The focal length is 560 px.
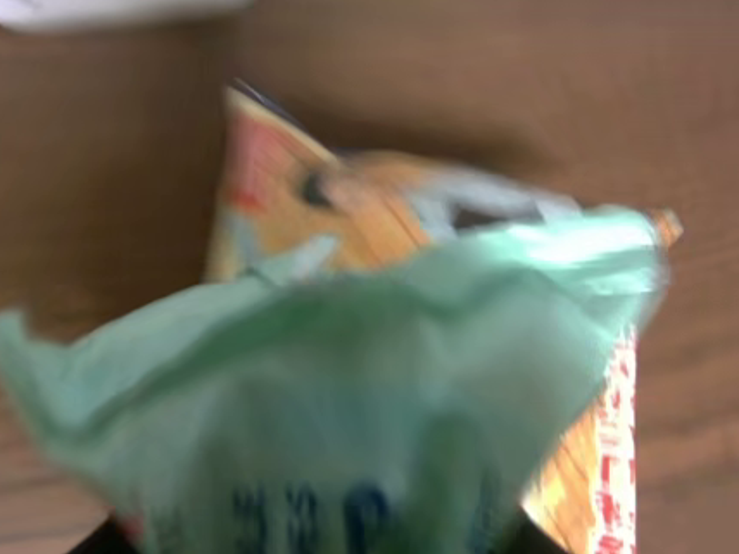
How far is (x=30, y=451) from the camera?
0.15 m

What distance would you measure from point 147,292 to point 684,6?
10.50 inches

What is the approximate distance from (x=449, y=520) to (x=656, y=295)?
19.9cm

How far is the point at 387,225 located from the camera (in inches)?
7.48

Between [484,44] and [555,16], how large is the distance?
3.9 cm

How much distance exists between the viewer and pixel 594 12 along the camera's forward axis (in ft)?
0.81

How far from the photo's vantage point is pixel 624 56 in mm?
249

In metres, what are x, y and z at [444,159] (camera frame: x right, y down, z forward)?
(0.027, -0.043, 0.211)

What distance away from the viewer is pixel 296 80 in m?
0.20

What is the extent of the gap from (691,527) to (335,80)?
0.702 ft

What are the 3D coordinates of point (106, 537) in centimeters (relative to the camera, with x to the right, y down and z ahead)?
(-3.0, 3.0, 6.1)

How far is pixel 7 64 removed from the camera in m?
0.16

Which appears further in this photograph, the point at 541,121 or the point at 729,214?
the point at 729,214

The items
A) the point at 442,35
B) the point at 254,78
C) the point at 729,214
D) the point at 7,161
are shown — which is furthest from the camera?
the point at 729,214

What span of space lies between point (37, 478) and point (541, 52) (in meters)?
0.24

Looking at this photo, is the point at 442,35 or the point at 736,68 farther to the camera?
the point at 736,68

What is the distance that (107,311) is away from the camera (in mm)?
163

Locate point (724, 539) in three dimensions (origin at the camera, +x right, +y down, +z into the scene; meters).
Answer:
(0.135, 0.101, 0.230)

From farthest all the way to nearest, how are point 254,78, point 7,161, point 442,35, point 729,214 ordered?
point 729,214 > point 442,35 > point 254,78 > point 7,161

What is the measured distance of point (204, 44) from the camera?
185 millimetres

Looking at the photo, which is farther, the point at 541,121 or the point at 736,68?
the point at 736,68

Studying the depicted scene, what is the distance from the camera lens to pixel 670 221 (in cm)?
24.4

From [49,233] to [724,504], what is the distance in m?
0.27
